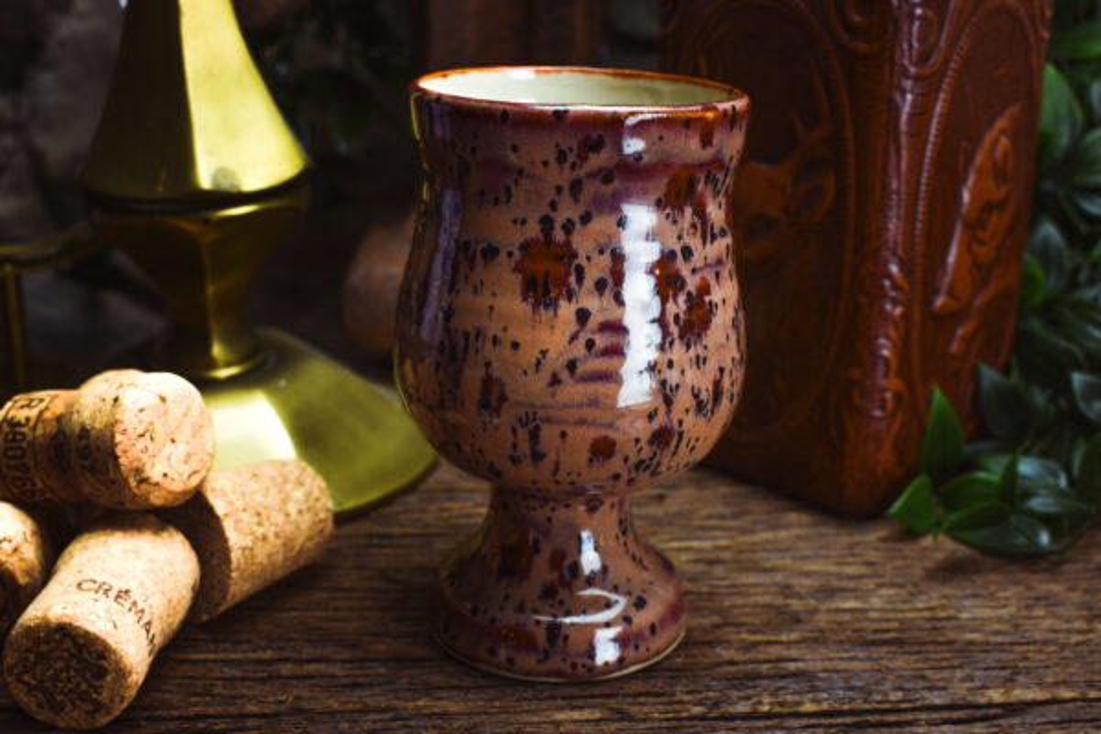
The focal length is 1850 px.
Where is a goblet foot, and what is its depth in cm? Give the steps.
Position in the image: (558, 591)
Endpoints: (437, 584), (683, 599)
Apparent size = sqrt((683 - 437)^2 + (599 - 584)^2) = 246 px
Physical size: about 5.9 cm
Distance from the camera = focal length * physical size / apparent size = 1850 * 5.9 / 246 = 44.4 cm
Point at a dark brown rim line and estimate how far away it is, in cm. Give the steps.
Position in the image: (586, 107)
Endpoints: (410, 85), (747, 96)
Apparent size = sqrt((747 - 410)^2 + (96 - 85)^2) = 337 px
Physical size: about 7.6 cm
Distance from the camera = focal length * physical size / apparent size = 1850 * 7.6 / 337 = 41.7 cm
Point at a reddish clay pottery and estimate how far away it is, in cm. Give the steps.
Position in the image: (567, 344)
Endpoints: (556, 679), (584, 68)
Apparent size = sqrt((584 - 556)^2 + (679 - 68)^2) = 612 px
Physical size: about 13.7 cm
Distance from the camera = focal length * physical size / apparent size = 1850 * 13.7 / 612 = 41.4 cm
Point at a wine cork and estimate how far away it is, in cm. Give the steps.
Position in the image: (254, 529)
Endpoints: (191, 608), (316, 474)
Apparent size = sqrt((316 - 191)^2 + (608 - 474)^2) = 183 px
Physical size: about 4.5 cm
Distance from the camera = focal length * physical size / apparent size = 1850 * 4.5 / 183 = 45.5 cm
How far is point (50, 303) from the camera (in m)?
0.671
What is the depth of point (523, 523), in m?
0.441
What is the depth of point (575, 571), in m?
0.439
